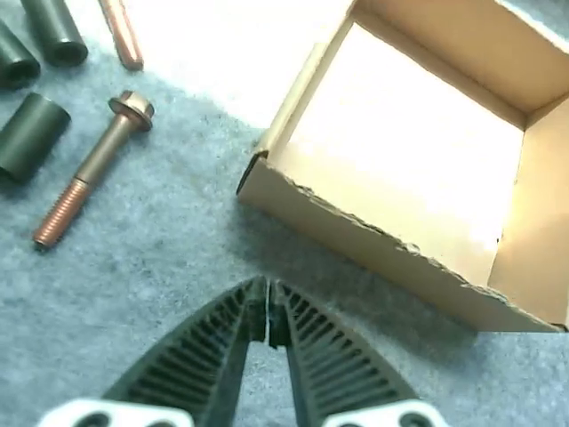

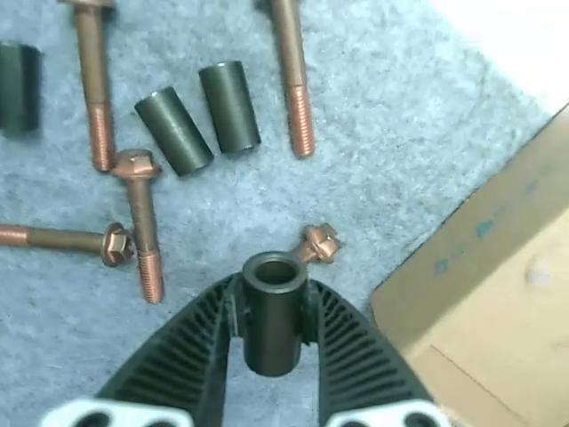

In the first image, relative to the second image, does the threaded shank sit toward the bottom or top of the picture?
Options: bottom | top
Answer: bottom
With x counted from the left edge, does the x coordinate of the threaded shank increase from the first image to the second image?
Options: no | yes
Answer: yes
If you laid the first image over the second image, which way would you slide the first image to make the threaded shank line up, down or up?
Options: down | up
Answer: up
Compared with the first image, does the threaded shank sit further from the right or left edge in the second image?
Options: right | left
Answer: left
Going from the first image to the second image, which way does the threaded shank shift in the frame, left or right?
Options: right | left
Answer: right
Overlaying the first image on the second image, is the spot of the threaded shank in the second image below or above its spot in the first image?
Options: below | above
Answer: above
